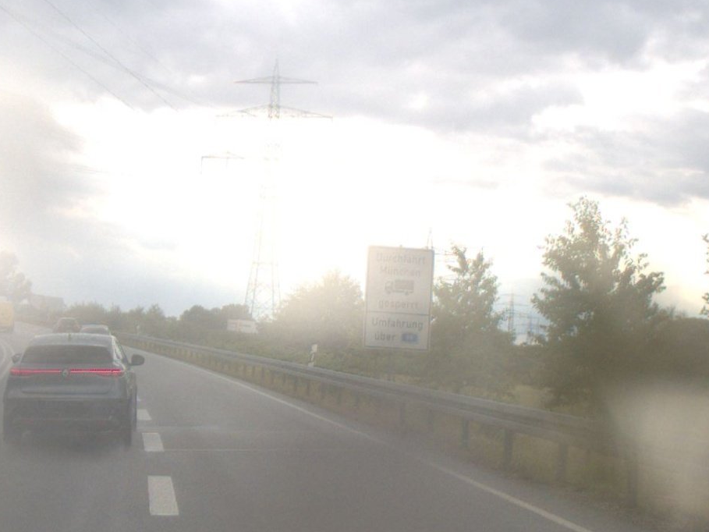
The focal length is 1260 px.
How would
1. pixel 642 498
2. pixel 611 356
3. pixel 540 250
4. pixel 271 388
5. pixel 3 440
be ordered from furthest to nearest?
pixel 271 388 → pixel 540 250 → pixel 611 356 → pixel 3 440 → pixel 642 498

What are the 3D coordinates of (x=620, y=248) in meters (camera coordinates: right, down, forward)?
(5.96, -0.35, 29.07)

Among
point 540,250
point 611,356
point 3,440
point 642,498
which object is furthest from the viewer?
point 540,250

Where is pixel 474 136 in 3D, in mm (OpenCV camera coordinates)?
(2751, -2831, 29657)

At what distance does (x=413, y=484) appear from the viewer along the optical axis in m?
13.3

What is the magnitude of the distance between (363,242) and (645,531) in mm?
19614

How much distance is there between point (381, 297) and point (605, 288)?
511cm

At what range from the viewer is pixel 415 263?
2981cm

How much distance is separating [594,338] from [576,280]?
133cm

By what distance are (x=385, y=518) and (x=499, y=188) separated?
19.3 meters

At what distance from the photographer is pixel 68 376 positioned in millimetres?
15713

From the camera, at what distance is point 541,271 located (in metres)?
29.5

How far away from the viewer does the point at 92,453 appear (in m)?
15.7

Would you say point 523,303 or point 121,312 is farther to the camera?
point 523,303

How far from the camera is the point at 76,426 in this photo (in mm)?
15628

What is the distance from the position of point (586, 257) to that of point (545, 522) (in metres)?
18.9

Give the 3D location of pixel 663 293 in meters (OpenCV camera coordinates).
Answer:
(7.03, 0.62, 29.52)

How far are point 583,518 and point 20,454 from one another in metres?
7.69

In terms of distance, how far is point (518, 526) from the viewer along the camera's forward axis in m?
10.5

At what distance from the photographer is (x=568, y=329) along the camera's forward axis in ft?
96.4

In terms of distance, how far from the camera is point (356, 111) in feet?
96.8

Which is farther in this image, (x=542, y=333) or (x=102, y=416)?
(x=542, y=333)

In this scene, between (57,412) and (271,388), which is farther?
(271,388)
